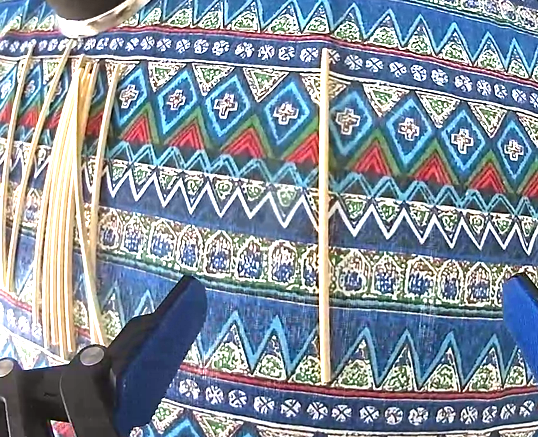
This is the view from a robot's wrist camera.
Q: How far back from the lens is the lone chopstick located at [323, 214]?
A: 19.3cm
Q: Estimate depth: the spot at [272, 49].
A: 21.7cm
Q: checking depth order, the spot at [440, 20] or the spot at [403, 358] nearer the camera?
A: the spot at [403, 358]
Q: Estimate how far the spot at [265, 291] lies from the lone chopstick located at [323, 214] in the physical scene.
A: 5.2cm
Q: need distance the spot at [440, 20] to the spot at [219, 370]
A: 26.6cm
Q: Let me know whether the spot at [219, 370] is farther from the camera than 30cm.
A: no
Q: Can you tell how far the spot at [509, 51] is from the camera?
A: 19.8cm
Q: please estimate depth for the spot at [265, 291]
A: 19.4cm
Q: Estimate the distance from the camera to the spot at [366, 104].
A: 20.4cm
